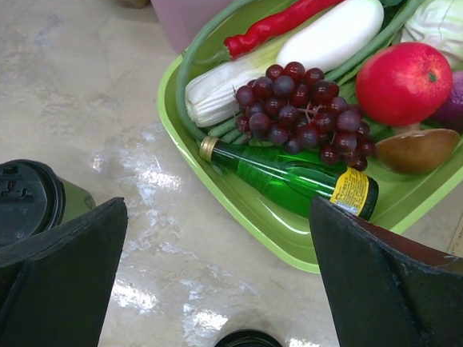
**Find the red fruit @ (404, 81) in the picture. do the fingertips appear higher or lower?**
In the picture, the fingertips appear lower than the red fruit @ (404, 81).

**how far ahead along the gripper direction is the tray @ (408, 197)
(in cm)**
The tray @ (408, 197): 9.8 centimetres.

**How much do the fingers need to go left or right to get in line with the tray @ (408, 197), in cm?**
Probably 19.4 centimetres right.

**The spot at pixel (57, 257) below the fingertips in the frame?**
Yep.

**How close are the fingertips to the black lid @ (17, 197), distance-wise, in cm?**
That's about 22.9 centimetres.

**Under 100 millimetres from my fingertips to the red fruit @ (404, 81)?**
Nope.

